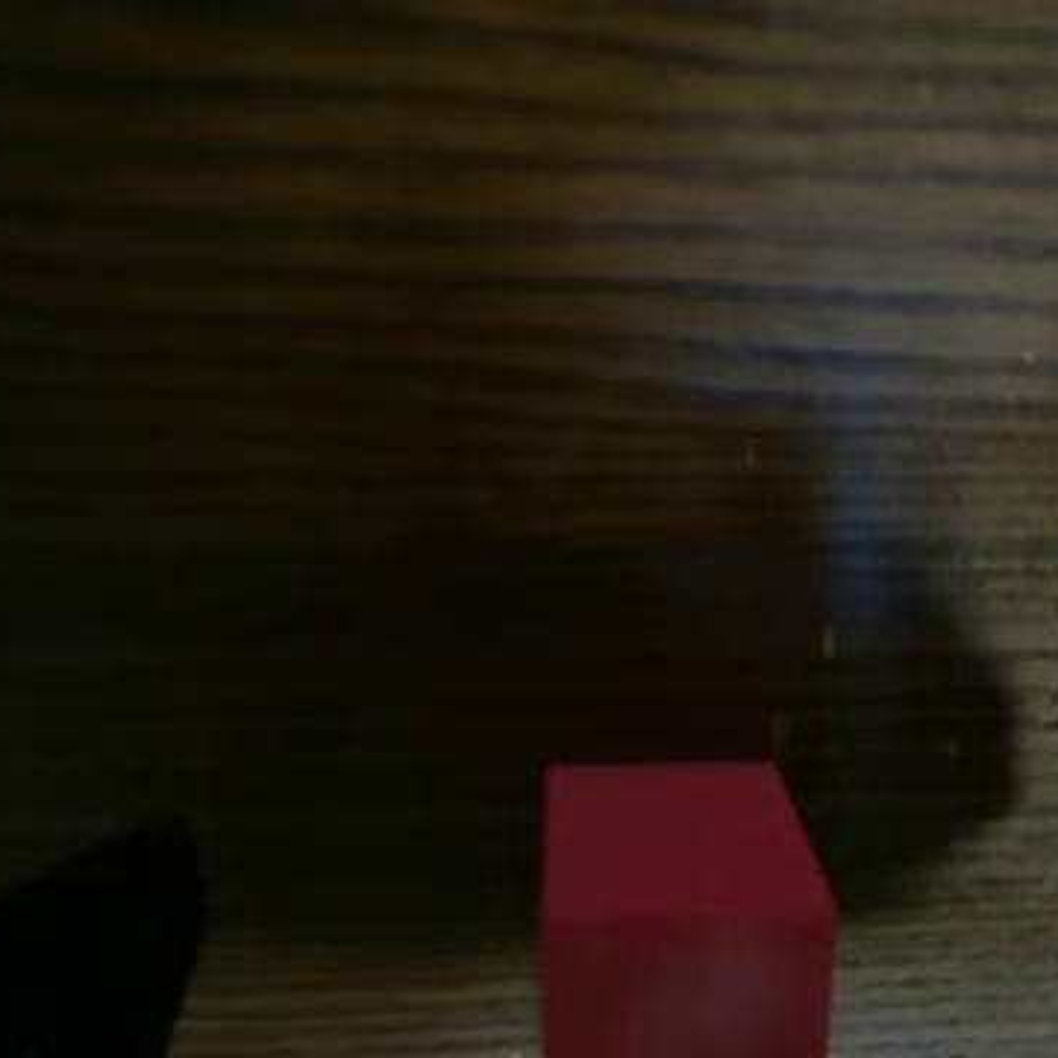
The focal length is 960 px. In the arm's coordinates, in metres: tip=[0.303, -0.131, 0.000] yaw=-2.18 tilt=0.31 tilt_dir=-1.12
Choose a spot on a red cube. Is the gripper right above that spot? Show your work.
Red cube: pixel (689, 909)
Going straight down, the gripper lands at: (648, 883)
Gap right in the image: about 0.002 m
Gap up in the image: about 0.008 m (measured parallel to the ground, though from here the point appears below the landing spot)
Image right, in the arm's axes = (cos(yaw), sin(yaw)) = (cos(-2.18), sin(-2.18)) = (-0.572, -0.820)
Image up, in the arm's axes = (-sin(yaw), cos(yaw)) = (0.820, -0.572)
Move = gap right * image right + gap up * image up = 0.002 * (-0.572, -0.820) + 0.008 * (0.820, -0.572) = (0.005, -0.006) m
Goal = tip + move = (0.303, -0.131) + (0.005, -0.006) = (0.308, -0.137) m
Distance to move = sqrt(0.005^2 + (-0.006)^2) = 0.008 m
Lined up (within 0.02 m)? 0.008 < 0.02, so yes
